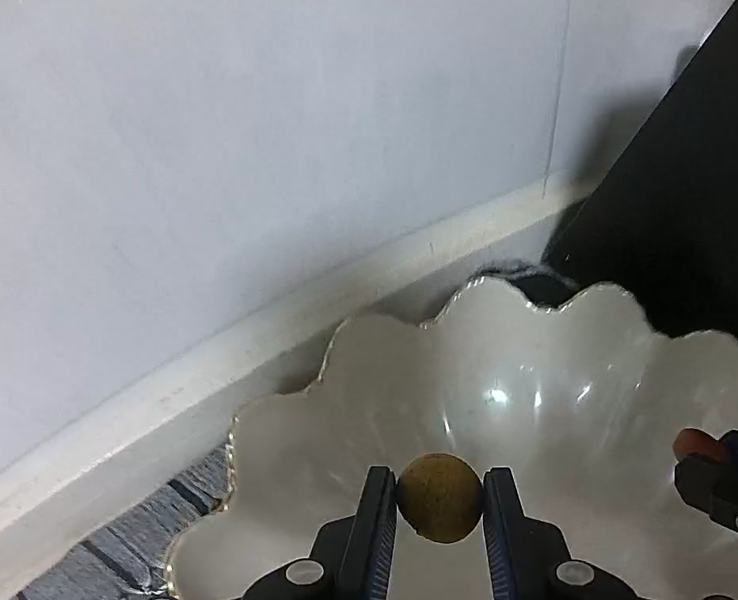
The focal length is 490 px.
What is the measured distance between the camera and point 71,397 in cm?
20.0

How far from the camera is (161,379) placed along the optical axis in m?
0.225

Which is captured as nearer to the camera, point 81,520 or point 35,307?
point 35,307

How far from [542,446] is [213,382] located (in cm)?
16.5

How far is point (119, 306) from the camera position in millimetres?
193

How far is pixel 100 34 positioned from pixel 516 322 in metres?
0.210

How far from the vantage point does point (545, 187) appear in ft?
1.002

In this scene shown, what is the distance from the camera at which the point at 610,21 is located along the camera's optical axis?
237mm

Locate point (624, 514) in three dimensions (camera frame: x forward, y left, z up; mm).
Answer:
(191, -120, -100)

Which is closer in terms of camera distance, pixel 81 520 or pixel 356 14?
pixel 356 14

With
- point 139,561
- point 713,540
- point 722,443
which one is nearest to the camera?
point 722,443

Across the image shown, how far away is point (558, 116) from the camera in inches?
10.67

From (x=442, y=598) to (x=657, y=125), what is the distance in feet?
0.777

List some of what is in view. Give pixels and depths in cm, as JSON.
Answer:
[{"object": "scalloped white bowl", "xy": [524, 391], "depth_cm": 21.9}]

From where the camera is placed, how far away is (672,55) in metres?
0.287

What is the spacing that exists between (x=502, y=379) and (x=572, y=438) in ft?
0.153

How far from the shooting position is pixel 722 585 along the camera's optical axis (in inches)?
5.92

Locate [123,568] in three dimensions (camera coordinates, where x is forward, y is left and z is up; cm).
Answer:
(20.5, 13.6, -13.4)
